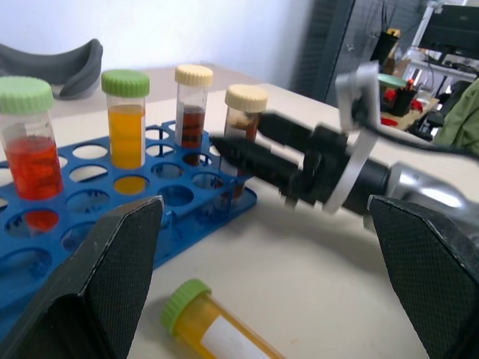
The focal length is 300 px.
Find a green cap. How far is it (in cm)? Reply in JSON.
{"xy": [118, 82], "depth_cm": 21.0}
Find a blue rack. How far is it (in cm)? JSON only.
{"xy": [197, 192], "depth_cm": 23.7}
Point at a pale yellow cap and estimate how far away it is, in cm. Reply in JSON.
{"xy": [243, 97], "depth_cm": 22.9}
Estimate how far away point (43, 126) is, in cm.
18.3
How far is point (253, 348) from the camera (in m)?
0.16
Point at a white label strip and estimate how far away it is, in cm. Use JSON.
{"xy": [223, 340], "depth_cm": 16.0}
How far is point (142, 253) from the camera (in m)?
0.08
